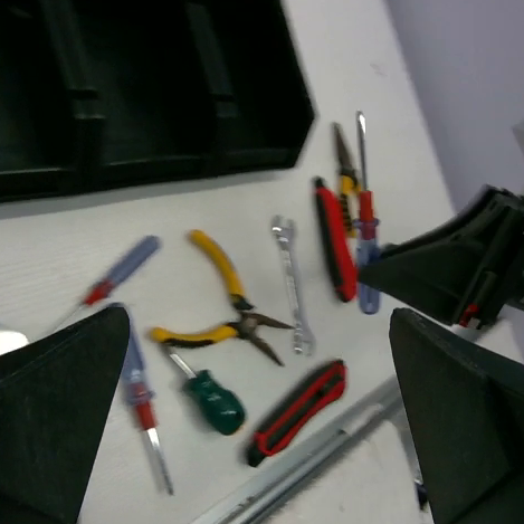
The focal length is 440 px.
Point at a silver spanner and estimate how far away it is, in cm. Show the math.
Pixel: (283, 228)
Endpoints: (281, 217), (304, 348)
Size in the image = √((304 − 281)² + (348 − 217)²) = 133 px
Real size ≈ 14.9 cm
Depth = focal length × real size ÷ size in the image = 440 × 14.9 ÷ 133 = 49.3 cm
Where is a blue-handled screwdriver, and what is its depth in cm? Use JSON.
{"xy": [131, 262], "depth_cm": 36.2}
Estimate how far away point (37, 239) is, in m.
0.328
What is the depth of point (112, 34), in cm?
39.9
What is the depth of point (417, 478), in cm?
53.7
